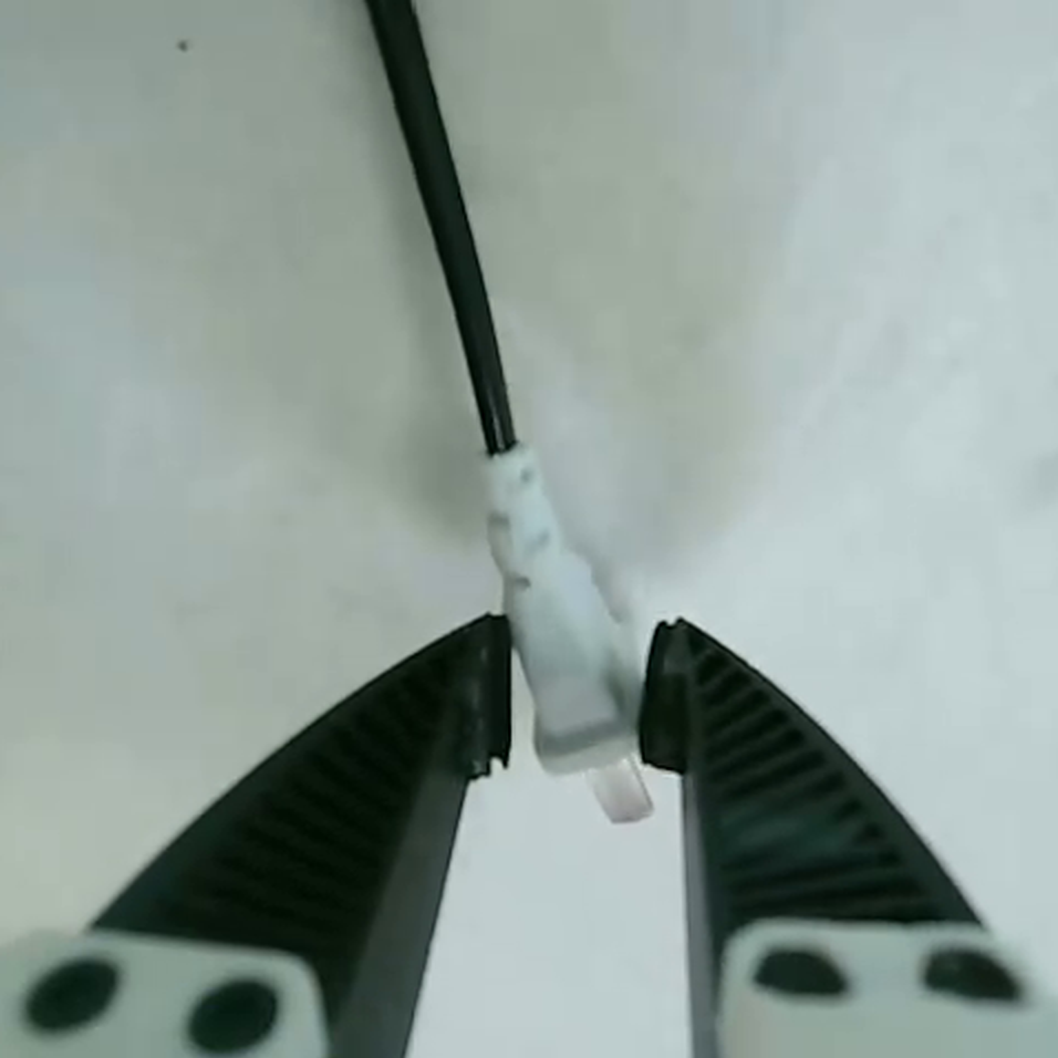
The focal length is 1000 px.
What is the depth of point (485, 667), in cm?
12.2
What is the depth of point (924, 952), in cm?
7.6
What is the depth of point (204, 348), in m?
0.123
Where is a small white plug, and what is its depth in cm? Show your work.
Pixel: (583, 669)
Opposite edges: (516, 647), (617, 625)
Size in the image = sqrt((617 - 516)^2 + (647 - 625)^2) = 103 px
True size: about 1.4 cm
Depth = focal length * true size / size in the image = 1000 * 1.4 / 103 = 13.6 cm
